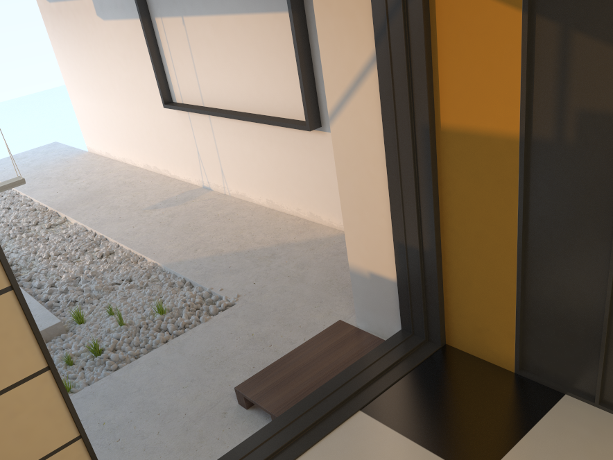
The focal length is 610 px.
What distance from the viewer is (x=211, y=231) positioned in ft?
15.8

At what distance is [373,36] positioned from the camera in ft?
8.14

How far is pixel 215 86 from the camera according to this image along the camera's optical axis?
4960 millimetres

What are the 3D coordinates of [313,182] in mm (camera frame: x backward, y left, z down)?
(-4503, -54, -342)

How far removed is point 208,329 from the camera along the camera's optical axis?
3.52 m

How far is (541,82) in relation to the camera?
204 cm

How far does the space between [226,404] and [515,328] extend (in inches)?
54.2

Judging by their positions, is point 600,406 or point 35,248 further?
point 35,248

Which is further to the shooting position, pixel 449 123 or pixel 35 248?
pixel 35 248

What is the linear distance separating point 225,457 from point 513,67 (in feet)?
5.82

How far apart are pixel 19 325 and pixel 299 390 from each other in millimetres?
1413

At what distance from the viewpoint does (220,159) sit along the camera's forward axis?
5.38 meters

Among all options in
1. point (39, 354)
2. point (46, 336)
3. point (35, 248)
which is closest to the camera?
point (39, 354)

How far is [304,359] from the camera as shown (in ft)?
9.66

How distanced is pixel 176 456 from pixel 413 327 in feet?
4.06

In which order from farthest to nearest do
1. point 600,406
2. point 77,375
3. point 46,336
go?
point 46,336, point 77,375, point 600,406

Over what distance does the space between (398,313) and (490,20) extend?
4.73 feet

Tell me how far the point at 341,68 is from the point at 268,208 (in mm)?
2499

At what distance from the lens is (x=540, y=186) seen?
7.14 ft

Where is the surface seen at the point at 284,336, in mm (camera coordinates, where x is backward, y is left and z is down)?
(-3326, 120, 586)

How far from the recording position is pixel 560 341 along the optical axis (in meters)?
2.35

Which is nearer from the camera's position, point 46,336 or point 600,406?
point 600,406

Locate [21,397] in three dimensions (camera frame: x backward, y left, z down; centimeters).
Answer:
(-165, 78, 46)
